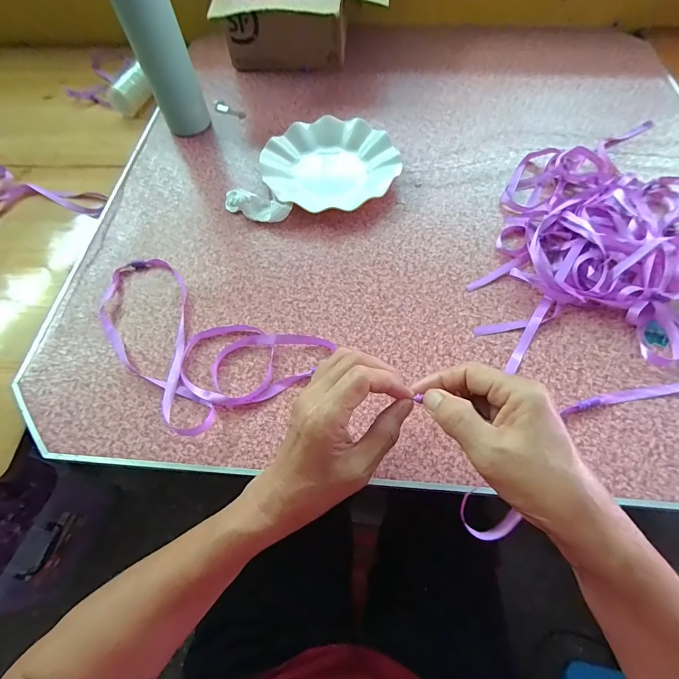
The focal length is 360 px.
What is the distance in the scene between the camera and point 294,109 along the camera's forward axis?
580 mm

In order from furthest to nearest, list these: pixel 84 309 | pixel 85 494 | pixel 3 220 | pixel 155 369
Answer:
pixel 85 494, pixel 3 220, pixel 84 309, pixel 155 369

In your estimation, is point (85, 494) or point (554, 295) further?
point (85, 494)

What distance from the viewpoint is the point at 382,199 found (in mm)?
484

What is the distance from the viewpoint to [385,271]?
0.434 metres

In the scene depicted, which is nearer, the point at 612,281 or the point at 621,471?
the point at 621,471

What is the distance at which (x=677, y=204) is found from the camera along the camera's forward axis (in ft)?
1.486

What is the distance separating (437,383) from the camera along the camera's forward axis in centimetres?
26.5

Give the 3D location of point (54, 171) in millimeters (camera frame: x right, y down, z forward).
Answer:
(-441, -261, 566)

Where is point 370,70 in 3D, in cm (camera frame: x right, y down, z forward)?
(5.4, -46.3, 62.8)

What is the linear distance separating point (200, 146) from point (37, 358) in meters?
0.365

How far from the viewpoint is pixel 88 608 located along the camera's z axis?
0.274 metres

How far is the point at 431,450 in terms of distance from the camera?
0.337m

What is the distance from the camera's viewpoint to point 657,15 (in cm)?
64.2

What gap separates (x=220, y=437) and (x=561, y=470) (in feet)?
0.911

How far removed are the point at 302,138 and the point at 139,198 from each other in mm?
239

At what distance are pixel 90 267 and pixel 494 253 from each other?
1.604ft

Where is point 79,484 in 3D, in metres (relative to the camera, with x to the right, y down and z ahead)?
(-0.624, 0.346, 0.874)

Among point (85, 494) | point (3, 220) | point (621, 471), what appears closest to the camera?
point (621, 471)

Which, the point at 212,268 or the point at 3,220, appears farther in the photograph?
the point at 3,220

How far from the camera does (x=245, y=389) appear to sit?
1.220 feet

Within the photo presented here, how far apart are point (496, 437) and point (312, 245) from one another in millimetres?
322

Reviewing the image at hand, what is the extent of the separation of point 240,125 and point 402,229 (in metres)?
0.321
